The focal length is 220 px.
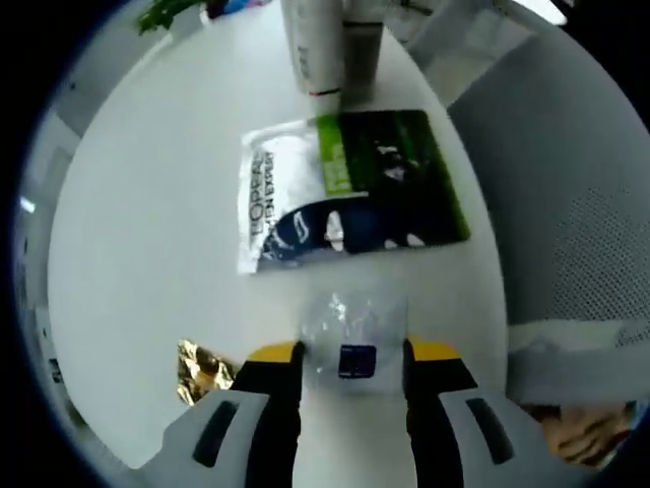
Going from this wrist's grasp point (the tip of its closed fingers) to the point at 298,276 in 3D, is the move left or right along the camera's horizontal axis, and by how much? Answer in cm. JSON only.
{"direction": "left", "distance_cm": 2.7}

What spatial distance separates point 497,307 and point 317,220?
0.470 feet

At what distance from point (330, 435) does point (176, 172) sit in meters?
0.26

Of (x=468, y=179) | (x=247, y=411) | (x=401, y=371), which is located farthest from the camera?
(x=468, y=179)

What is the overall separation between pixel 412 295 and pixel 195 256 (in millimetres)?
156

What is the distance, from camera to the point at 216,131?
156 millimetres

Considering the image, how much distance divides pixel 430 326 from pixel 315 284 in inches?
3.07

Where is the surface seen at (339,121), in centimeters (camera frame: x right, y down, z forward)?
(-0.5, -10.3, 15.0)

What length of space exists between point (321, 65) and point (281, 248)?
12.2cm

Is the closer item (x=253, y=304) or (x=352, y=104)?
(x=253, y=304)

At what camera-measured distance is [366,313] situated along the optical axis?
0.421ft

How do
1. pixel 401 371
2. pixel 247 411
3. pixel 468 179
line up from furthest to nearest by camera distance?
1. pixel 468 179
2. pixel 401 371
3. pixel 247 411

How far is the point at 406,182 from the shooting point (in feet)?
0.46

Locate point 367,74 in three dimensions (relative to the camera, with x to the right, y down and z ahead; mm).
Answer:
(17, -137, 126)

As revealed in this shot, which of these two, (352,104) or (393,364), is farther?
(352,104)

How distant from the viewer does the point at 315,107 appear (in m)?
0.14

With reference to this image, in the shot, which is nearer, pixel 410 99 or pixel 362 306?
pixel 362 306

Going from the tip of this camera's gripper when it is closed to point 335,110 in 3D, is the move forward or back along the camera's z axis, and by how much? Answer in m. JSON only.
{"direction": "forward", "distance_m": 0.022}

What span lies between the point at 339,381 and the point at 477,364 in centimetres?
9.9

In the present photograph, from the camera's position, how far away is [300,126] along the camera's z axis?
0.15 m

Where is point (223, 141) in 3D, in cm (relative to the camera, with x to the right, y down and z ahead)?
(-10.9, -9.7, 15.2)

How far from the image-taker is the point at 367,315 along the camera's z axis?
12.8cm

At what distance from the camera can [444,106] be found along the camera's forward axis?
0.536ft

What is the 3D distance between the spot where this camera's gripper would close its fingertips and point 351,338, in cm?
0.8

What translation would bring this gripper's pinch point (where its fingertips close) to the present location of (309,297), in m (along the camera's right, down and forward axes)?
(-0.020, -0.022, 0.004)

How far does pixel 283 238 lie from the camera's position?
0.436 feet

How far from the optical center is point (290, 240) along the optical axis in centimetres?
13.3
